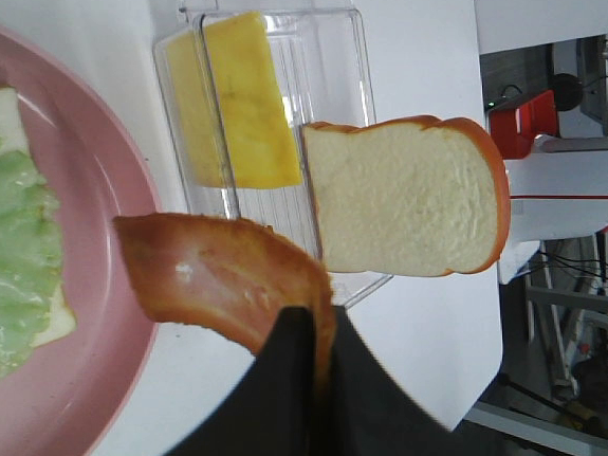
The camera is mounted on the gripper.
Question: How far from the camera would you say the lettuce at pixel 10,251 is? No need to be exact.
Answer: 21 cm.

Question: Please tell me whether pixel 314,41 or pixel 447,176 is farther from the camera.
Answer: Pixel 314,41.

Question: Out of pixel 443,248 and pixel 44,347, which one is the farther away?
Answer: Pixel 443,248.

